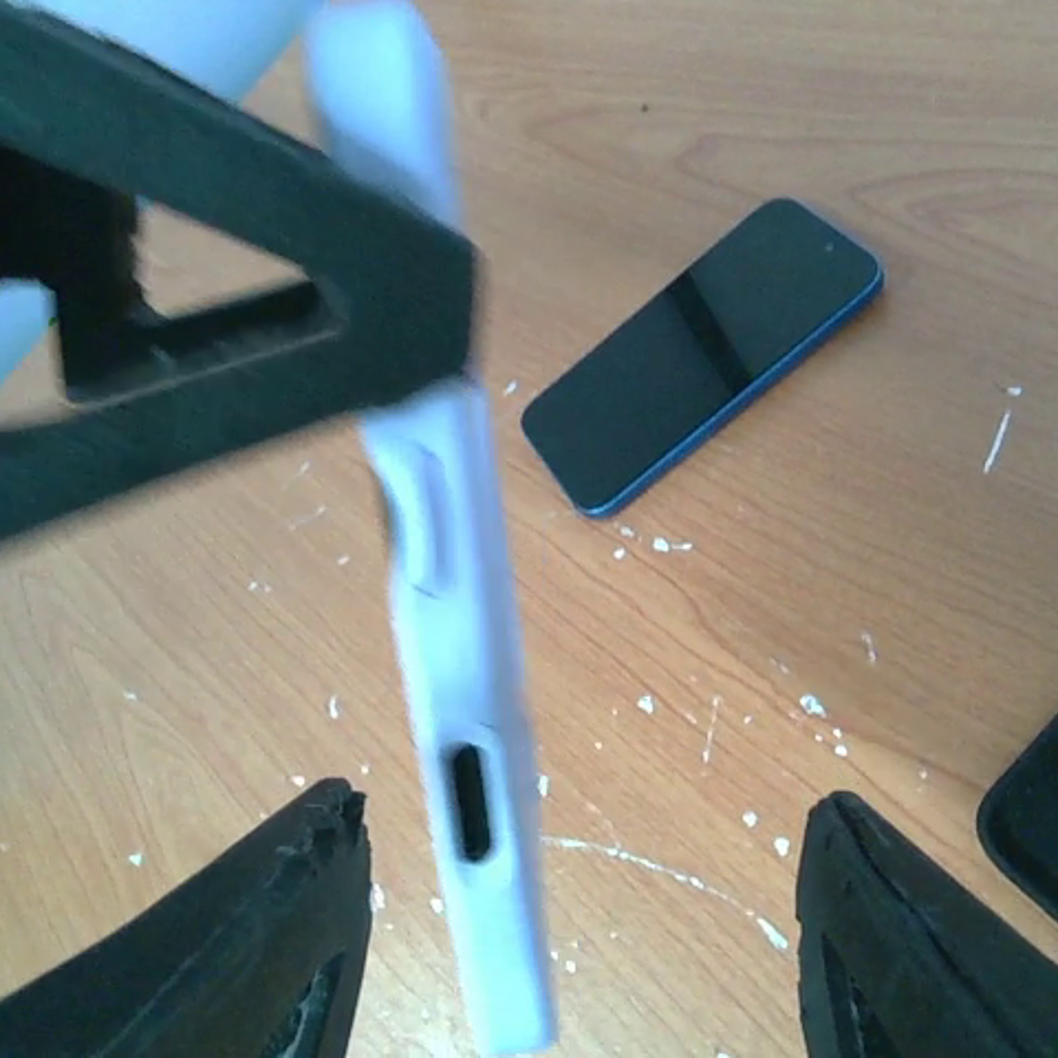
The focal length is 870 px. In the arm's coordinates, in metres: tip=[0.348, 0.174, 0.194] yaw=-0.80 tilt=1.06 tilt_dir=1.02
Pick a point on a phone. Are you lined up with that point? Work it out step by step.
Phone: at (770, 292)
Where the gripper would land, going straight down: (860, 937)
Offset right in the picture ≈ 0.004 m
Offset up in the picture ≈ 0.226 m
Picture right, in the arm's axes = (cos(yaw), sin(yaw)) = (cos(-0.80), sin(-0.80)) = (0.697, -0.717)
Picture up, in the arm's axes = (-sin(yaw), cos(yaw)) = (0.717, 0.697)
Move = offset right * picture right + offset up * picture up = 0.004 * (0.697, -0.717) + 0.226 * (0.717, 0.697) = (0.165, 0.155) m
New position = tip + move = (0.348, 0.174) + (0.165, 0.155) = (0.513, 0.329) m
Distance to move = sqrt(0.165^2 + 0.155^2) = 0.226 m
Lined up (within 0.02 m)? 0.226 >= 0.02, so no
